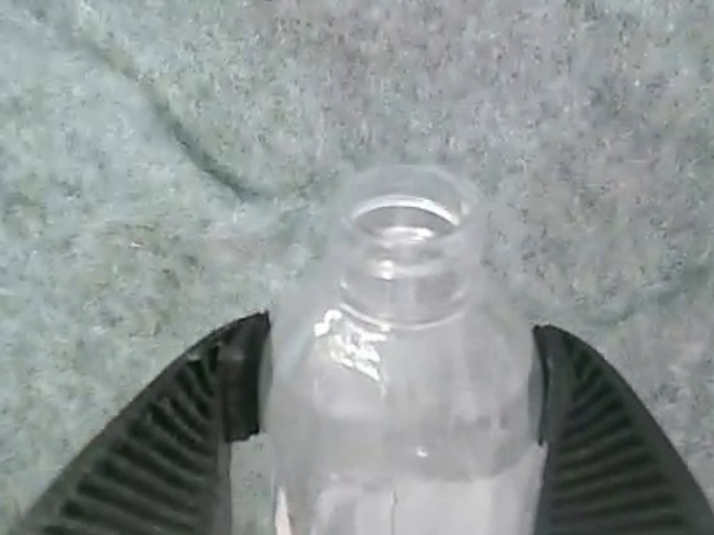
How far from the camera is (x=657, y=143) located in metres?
0.229

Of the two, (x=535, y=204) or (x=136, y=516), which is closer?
(x=136, y=516)

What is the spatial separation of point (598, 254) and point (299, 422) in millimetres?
134

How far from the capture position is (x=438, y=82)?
22.4cm

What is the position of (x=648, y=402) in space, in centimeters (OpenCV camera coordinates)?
(9.2, 4.3, 24.7)

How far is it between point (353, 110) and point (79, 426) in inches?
4.93

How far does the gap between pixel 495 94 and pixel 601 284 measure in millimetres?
67

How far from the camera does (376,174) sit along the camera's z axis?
0.753 feet

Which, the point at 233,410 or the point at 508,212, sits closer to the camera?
the point at 233,410

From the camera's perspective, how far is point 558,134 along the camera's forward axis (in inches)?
8.97

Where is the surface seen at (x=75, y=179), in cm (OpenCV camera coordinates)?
(-8.0, -2.5, 22.8)

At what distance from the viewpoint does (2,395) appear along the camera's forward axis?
24.0 centimetres

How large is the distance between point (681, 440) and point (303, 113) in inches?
6.22

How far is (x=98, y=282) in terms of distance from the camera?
23.4 cm

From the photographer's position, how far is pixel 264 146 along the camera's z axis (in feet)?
0.744

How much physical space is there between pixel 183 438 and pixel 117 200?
0.137m

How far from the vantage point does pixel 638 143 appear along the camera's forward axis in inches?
9.01

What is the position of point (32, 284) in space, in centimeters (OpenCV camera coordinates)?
(-9.4, 0.5, 23.3)

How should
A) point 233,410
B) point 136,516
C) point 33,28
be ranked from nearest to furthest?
point 136,516 < point 233,410 < point 33,28

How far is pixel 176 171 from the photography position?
0.747 feet

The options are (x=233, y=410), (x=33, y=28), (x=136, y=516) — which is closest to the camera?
(x=136, y=516)

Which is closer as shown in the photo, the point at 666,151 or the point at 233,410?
the point at 233,410

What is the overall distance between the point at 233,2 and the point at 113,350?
107mm
